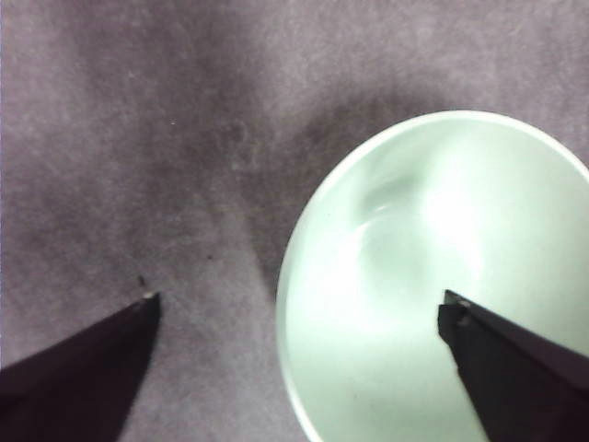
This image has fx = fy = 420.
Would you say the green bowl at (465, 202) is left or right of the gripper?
Right

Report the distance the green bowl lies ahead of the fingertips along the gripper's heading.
0.07 m

